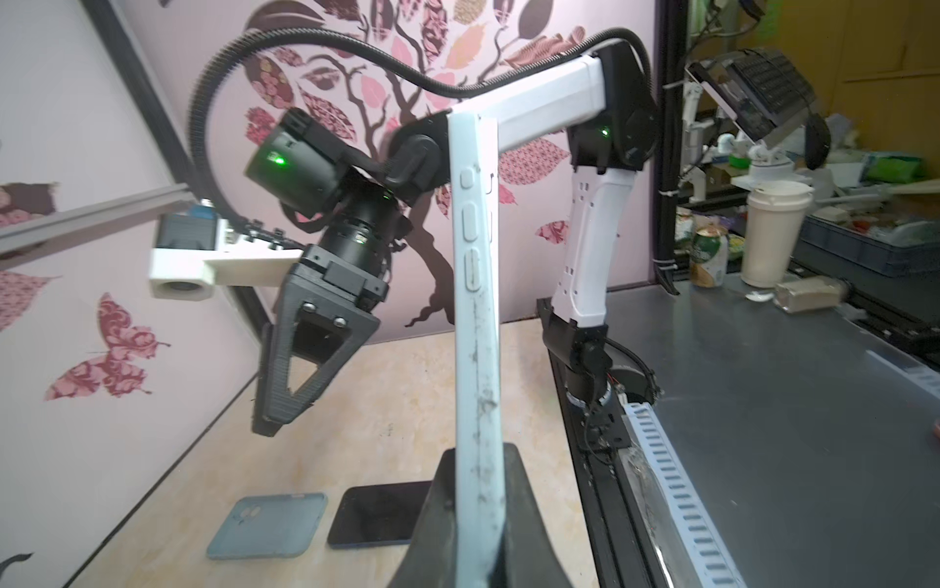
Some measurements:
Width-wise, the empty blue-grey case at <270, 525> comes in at 0.086m.
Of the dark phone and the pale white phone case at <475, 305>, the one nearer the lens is the pale white phone case.
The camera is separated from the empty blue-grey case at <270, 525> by 0.463m.
